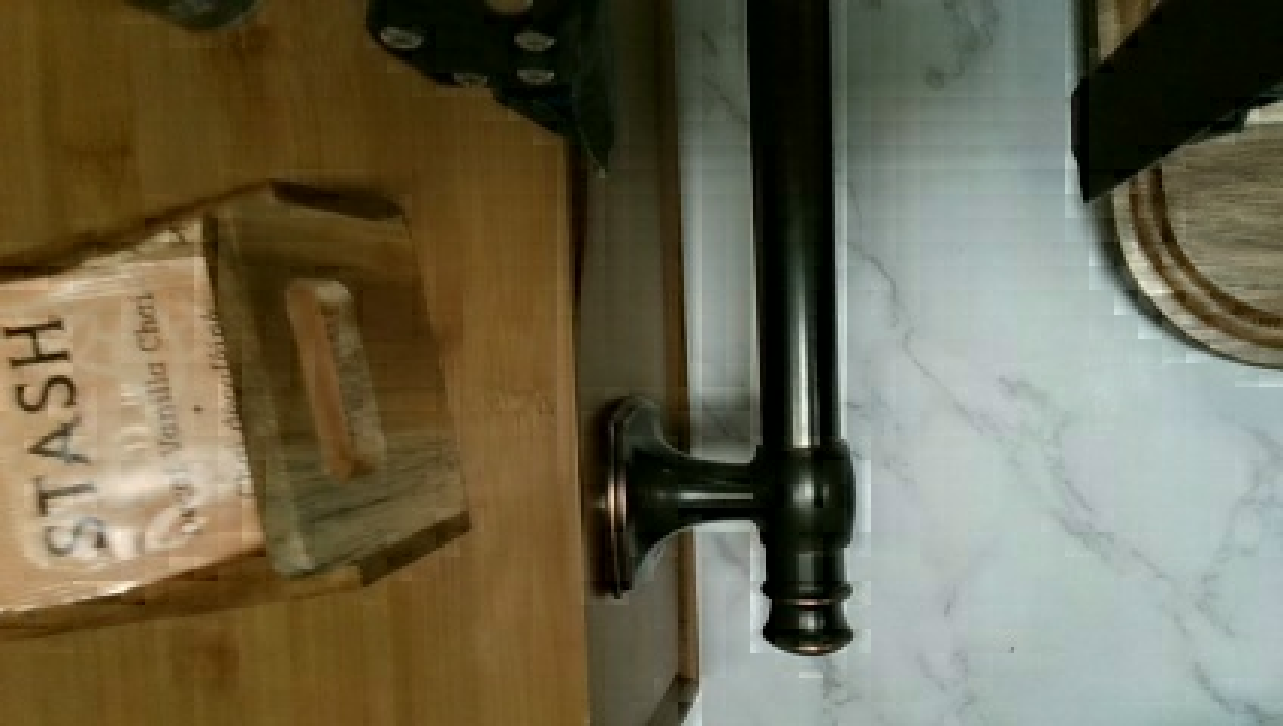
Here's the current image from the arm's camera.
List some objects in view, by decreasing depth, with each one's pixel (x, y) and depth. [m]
- wooden tray: [1199, 234], 0.279 m
- wooden tray: [331, 355], 0.182 m
- wooden box: [237, 397], 0.163 m

